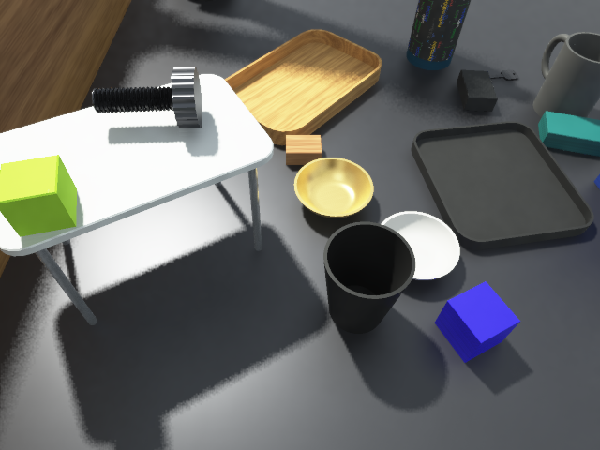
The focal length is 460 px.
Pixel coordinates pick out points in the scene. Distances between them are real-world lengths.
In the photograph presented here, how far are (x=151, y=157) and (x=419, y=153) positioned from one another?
1.073 ft

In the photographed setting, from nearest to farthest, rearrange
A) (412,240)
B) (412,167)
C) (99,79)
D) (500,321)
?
(500,321), (412,240), (412,167), (99,79)

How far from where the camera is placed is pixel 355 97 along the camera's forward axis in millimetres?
641

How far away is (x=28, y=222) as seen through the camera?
30.7 centimetres

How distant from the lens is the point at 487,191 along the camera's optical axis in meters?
0.54

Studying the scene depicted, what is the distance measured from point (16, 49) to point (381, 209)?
47.6cm

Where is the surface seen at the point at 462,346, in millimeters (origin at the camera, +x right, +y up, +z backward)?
(144, -107, -406)

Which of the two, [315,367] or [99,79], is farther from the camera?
[99,79]

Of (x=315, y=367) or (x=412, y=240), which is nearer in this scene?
(x=315, y=367)

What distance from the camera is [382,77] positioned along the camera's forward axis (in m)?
0.68

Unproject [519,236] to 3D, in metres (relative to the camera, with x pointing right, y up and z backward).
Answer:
(0.232, -0.012, -0.484)

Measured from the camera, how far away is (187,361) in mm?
408

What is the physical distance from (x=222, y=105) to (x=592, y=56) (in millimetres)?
505

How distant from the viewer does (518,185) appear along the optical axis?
546 mm

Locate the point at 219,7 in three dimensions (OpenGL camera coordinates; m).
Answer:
(-0.137, 0.373, -0.786)

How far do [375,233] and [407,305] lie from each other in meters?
0.09

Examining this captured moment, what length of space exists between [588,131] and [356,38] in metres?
0.36

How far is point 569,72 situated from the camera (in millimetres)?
570

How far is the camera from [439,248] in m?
0.48

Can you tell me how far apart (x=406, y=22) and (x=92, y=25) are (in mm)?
521

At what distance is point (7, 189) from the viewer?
0.963ft

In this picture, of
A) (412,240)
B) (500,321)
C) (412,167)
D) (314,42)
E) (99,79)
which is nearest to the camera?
(500,321)
